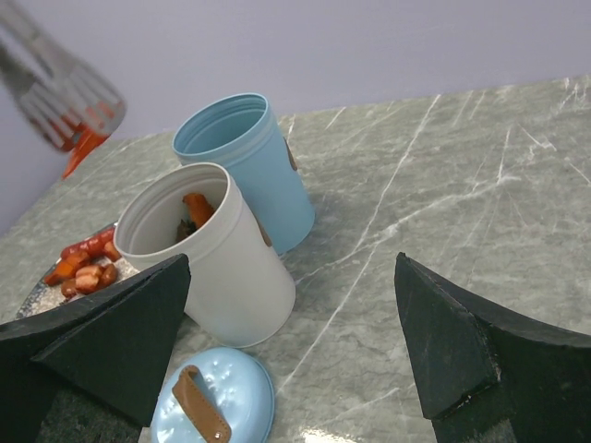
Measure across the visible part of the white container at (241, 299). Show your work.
Actual size ≈ 18.0 cm
Opposite edges: (155, 182), (257, 343)
Size in pixels = √((257 − 155)² + (343 − 182)²) = 191 px
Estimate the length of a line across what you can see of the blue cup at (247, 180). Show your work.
Actual size ≈ 18.4 cm
Opposite edges: (210, 105), (283, 252)
Size in pixels = √((283 − 210)² + (252 − 105)²) = 164 px
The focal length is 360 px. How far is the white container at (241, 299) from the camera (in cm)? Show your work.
Depth = focal length × actual size ÷ size in pixels = 360 × 18.0 ÷ 191 = 33.9 cm
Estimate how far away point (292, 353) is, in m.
0.340
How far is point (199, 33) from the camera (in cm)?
59.6
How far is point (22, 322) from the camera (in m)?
0.080
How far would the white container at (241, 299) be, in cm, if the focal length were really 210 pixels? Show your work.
Depth = focal length × actual size ÷ size in pixels = 210 × 18.0 ÷ 191 = 19.8 cm
